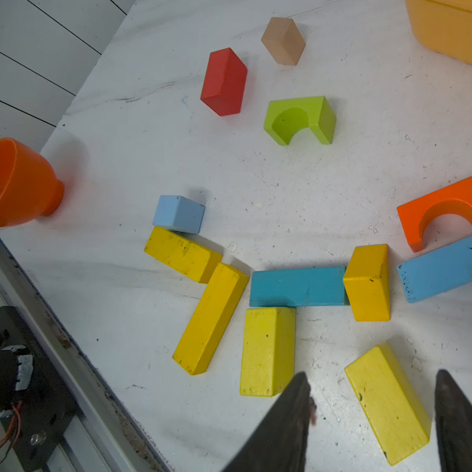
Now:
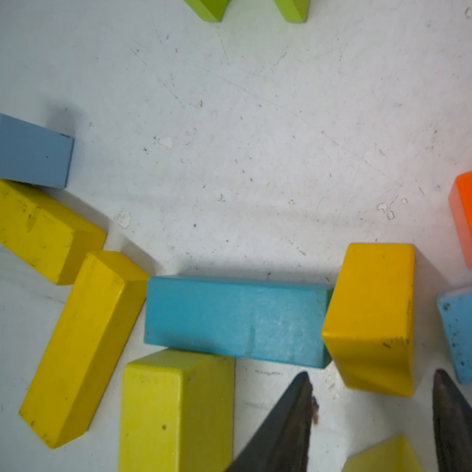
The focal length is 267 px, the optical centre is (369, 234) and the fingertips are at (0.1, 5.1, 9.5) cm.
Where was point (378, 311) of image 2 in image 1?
[368, 268]
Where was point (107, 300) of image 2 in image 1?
[229, 286]
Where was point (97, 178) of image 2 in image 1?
[218, 226]
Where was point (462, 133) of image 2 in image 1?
[407, 190]
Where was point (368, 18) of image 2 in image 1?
[361, 141]
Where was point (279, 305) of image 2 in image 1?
[321, 276]
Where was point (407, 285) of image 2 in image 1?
[382, 257]
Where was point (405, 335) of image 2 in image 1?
[379, 274]
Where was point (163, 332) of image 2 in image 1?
[260, 298]
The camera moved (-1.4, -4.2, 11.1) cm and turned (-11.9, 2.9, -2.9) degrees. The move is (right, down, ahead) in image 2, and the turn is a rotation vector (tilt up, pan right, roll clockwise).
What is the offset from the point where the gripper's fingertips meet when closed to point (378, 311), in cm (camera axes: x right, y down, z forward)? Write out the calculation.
In image 1: (368, 268)
Lens distortion: small
With the camera's turn undone = (368, 268) rotated by (11.9, -2.9, 2.9) degrees = (354, 212)
Disparity in y = 212 - 311 = -99 px
Pixels from centre = 212 - 234 = -22 px
Depth = (focal length * move down - pixels from centre * move ahead) / disparity = (267 * (-4.2) - (-22) * 11.1) / (-99) = (-1121.4 - (-244.2)) / (-99) = -877.2 / (-99) = 8.9 cm
Right of the camera ~ 0.3 cm
Down from the camera ~ 2.4 cm
Offset = (right, down, depth) - fingertips = (0.3, 2.4, 8.9) - (0.1, 5.1, 9.5) = (0.2, -2.7, -0.6) cm
Between the fingers? no
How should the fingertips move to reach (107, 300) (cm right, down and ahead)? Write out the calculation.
In image 1: (229, 286)
Lens distortion: small
With the camera's turn undone = (229, 286) rotated by (11.9, -2.9, 2.9) degrees = (213, 223)
Disparity in x = 213 - 107 = 106 px
Pixels from centre = 213 - 369 = -156 px
Depth = (focal length * move right - pixels from centre * move ahead) / disparity = (267 * (-1.4) - (-156) * 11.1) / 106 = (-373.8 - (-1731.6)) / 106 = 1357.8 / 106 = 12.8 cm
Right of the camera ~ -12.6 cm
Down from the camera ~ 3.0 cm
Offset = (right, down, depth) - fingertips = (-12.6, 3.0, 12.8) - (0.1, 5.1, 9.5) = (-12.7, -2.1, 3.3) cm
Between the fingers? no
